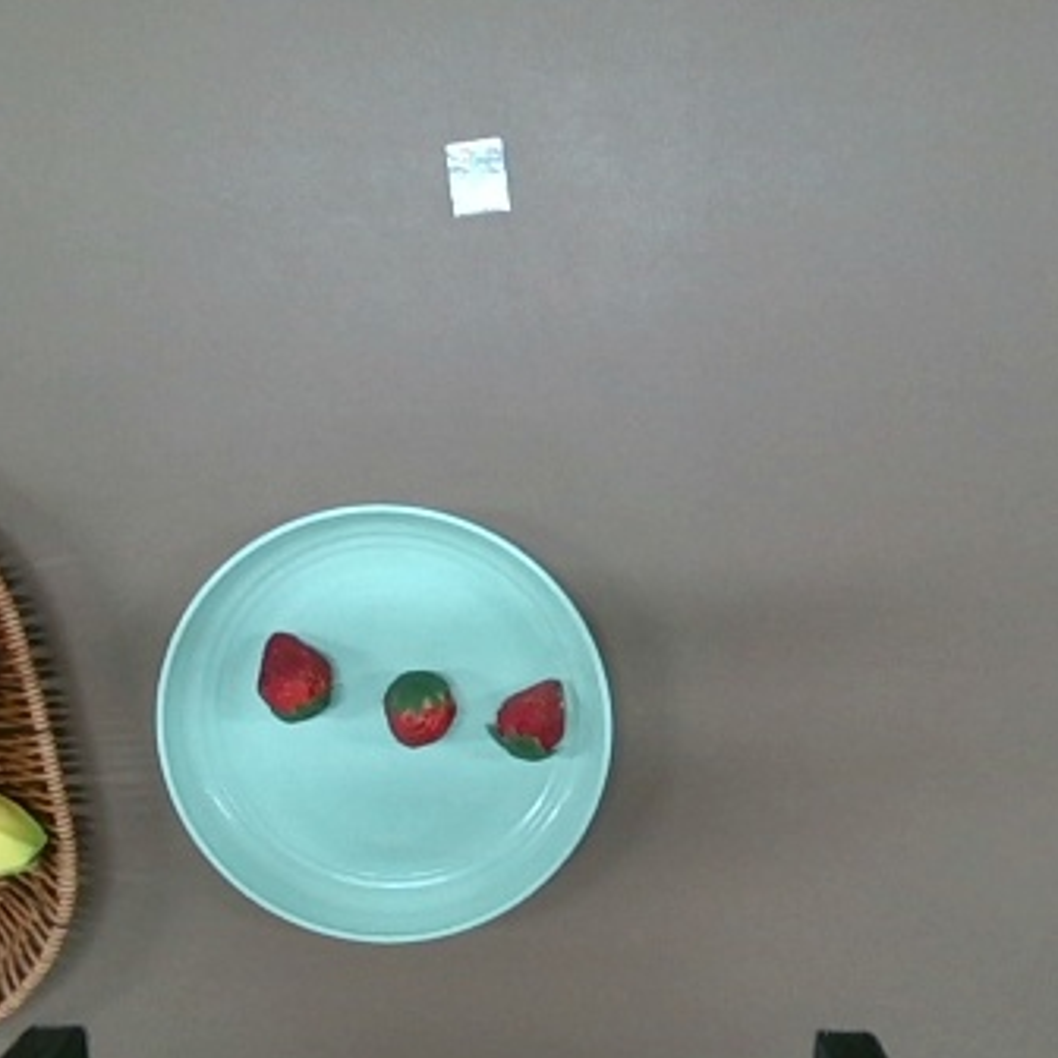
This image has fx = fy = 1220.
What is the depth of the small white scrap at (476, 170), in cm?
49.8
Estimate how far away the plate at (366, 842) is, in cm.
53.4
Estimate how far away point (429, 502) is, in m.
0.540
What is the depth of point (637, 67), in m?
0.506
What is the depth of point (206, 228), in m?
0.519
